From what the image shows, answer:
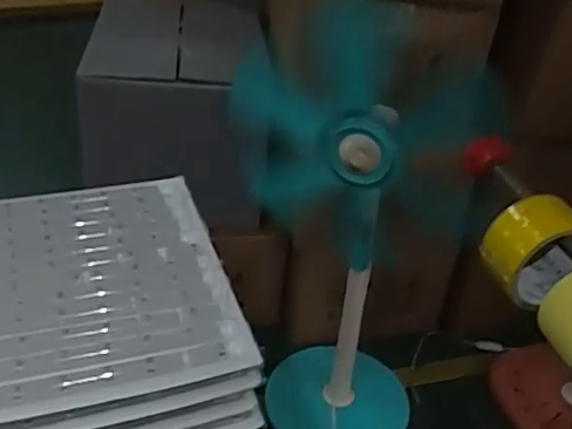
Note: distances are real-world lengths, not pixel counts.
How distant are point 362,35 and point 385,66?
0.086 m

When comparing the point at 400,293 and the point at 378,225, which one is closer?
the point at 378,225

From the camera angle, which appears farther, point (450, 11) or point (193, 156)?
point (193, 156)

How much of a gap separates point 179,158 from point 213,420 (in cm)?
75.7

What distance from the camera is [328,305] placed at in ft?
4.698

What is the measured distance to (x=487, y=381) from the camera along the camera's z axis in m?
1.368

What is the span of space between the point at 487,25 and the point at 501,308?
610mm

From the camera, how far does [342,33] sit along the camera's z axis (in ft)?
3.212

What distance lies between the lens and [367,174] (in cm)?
91.8

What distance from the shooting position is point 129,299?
673mm

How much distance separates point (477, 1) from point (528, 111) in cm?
24.7

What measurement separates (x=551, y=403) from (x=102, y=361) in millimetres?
1016

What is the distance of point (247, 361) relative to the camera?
631 mm

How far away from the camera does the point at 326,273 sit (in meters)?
1.372

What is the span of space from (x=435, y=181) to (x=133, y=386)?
72.7cm

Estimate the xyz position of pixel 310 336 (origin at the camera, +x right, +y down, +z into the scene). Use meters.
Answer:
(0.055, 0.278, 1.484)

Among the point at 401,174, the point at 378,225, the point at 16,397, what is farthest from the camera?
the point at 378,225

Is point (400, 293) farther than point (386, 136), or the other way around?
point (400, 293)

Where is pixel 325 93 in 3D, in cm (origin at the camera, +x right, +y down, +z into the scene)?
(6.3, -19.5, 105.8)

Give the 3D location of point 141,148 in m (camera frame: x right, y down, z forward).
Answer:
(-0.311, -0.142, 1.418)

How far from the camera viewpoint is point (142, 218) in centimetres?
79.2

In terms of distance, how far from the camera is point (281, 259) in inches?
54.10

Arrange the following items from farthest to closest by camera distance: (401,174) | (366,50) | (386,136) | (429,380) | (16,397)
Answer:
(429,380) > (401,174) > (366,50) > (386,136) > (16,397)
